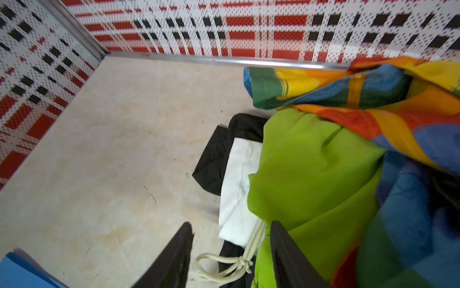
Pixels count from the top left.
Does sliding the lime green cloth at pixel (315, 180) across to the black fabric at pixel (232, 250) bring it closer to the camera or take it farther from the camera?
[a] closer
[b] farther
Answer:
b
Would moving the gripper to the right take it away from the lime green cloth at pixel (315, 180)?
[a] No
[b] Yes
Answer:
a
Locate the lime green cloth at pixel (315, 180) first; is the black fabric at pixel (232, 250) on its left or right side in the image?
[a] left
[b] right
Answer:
a
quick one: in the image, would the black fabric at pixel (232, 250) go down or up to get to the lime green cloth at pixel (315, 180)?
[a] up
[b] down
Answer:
a
